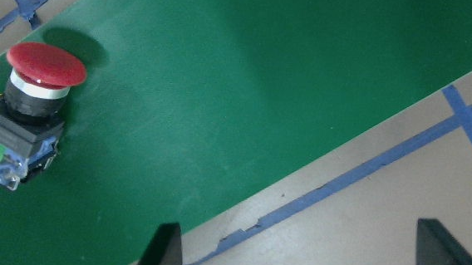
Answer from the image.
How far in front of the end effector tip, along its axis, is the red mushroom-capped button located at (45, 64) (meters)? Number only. 0.060
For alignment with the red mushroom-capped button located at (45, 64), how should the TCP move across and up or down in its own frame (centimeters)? left 13.7; up 6.7
